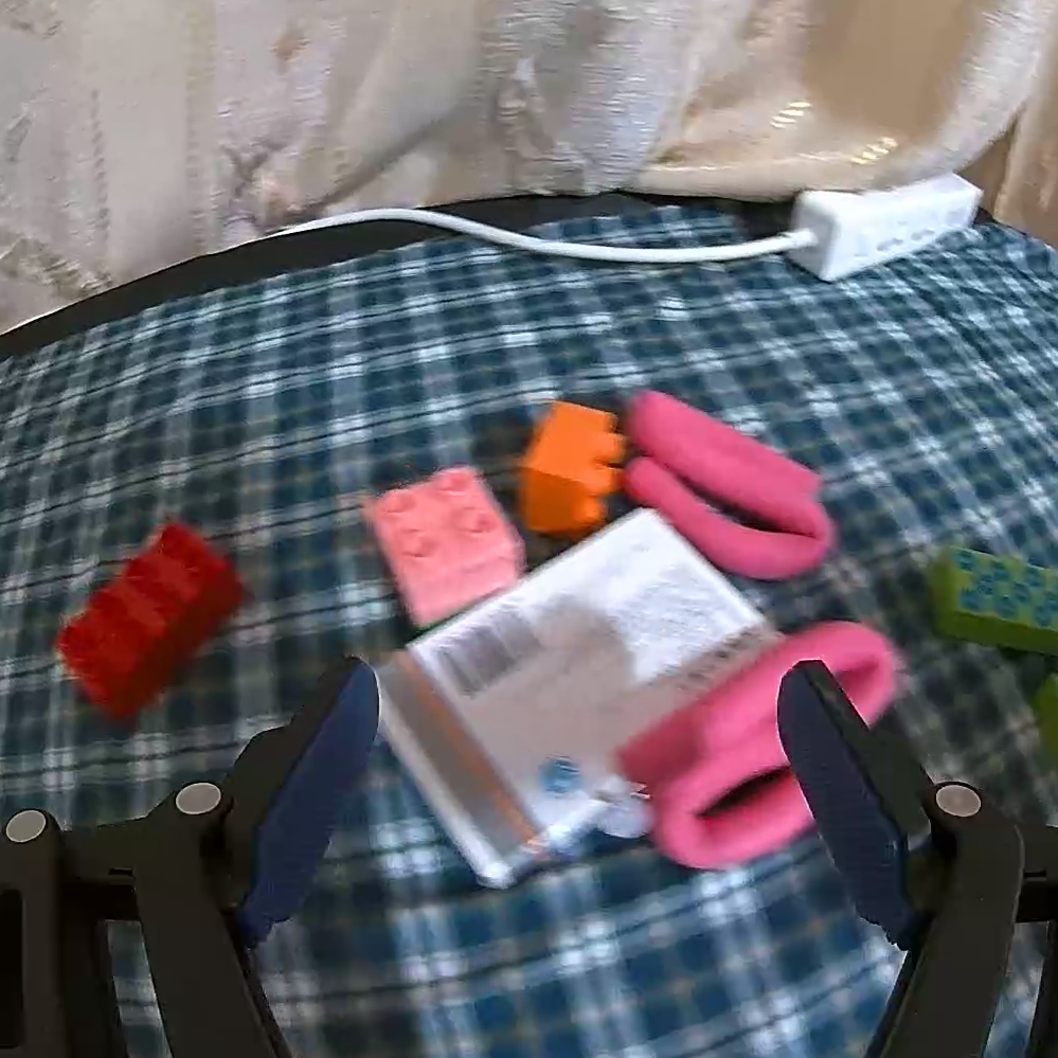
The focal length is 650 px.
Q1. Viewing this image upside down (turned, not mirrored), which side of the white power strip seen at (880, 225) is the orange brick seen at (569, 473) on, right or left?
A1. right

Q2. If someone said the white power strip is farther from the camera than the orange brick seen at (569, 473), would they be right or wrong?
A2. right

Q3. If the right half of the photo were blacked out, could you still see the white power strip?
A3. no

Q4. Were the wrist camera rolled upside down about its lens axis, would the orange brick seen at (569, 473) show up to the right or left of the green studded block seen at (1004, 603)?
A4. right

